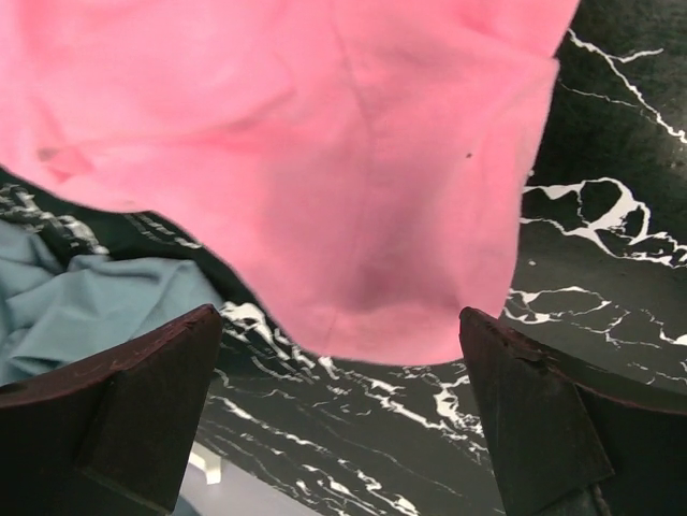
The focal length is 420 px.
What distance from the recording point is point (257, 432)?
1.210 ft

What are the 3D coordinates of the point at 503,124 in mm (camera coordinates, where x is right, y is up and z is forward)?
(43, 37, 112)

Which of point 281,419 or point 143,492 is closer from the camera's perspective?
point 143,492

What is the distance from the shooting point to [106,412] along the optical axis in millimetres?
78

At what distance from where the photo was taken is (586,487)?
7.4cm

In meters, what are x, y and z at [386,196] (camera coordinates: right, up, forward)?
(0.013, 0.020, 0.130)

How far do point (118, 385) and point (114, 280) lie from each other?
0.789 feet

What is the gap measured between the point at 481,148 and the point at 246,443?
36.5 cm

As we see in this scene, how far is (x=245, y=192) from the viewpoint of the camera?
5.70 inches

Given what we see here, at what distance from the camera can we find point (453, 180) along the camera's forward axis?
123 millimetres

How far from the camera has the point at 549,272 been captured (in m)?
0.17

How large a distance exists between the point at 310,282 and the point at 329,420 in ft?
0.63

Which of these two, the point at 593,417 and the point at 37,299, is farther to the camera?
the point at 37,299

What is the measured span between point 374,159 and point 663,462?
9.7 cm

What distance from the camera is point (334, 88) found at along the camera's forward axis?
0.397 feet

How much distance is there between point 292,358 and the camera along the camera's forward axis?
285mm

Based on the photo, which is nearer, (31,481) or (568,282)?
(31,481)

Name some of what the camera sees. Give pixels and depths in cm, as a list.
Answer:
- table [284,414]: 33.0 cm
- pink shirt [323,161]: 13.2 cm
